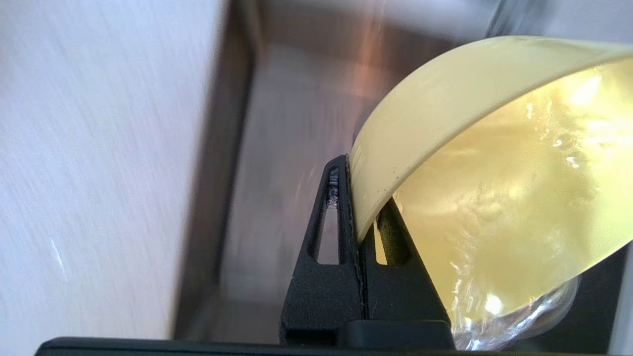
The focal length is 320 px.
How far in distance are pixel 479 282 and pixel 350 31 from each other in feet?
1.013

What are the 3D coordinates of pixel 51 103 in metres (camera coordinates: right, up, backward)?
(-0.241, 0.071, -0.284)

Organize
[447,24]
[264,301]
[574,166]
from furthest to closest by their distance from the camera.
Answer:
1. [264,301]
2. [447,24]
3. [574,166]

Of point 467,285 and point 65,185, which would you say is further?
point 65,185

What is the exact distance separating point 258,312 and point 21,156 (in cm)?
34.3

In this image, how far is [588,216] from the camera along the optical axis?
150 mm

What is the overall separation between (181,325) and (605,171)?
34.7cm

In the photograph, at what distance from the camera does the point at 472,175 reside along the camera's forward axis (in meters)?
0.167

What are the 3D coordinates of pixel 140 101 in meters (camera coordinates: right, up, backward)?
(-0.168, 0.076, -0.298)

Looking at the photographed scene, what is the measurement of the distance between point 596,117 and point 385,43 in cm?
28.4

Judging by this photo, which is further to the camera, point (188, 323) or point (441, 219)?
point (188, 323)

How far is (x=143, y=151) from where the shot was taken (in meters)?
0.299

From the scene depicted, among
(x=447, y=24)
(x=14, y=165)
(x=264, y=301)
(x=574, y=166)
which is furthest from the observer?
(x=264, y=301)

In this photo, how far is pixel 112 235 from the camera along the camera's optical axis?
0.969 feet

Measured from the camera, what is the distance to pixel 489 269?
0.540 feet

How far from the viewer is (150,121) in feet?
0.984

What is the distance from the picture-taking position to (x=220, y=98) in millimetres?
328

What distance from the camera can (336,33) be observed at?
37.5 cm

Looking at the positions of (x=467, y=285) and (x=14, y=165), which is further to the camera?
(x=14, y=165)

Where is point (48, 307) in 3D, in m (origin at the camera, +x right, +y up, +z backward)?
(-0.246, -0.114, -0.286)

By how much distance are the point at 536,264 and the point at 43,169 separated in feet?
1.250

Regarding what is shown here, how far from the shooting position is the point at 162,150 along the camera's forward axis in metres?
0.303
